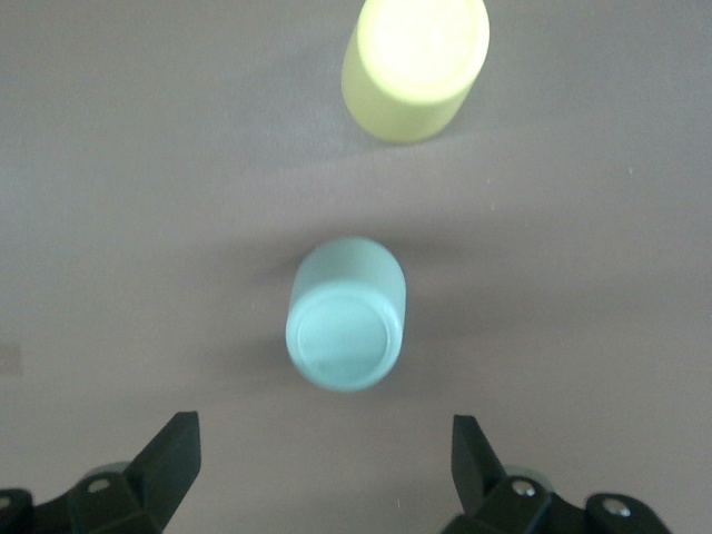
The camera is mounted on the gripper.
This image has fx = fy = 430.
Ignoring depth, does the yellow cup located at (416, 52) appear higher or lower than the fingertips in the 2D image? Higher
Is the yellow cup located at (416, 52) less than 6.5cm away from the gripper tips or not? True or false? False
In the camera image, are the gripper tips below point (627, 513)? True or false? False
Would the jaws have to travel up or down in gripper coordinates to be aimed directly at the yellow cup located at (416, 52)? Up
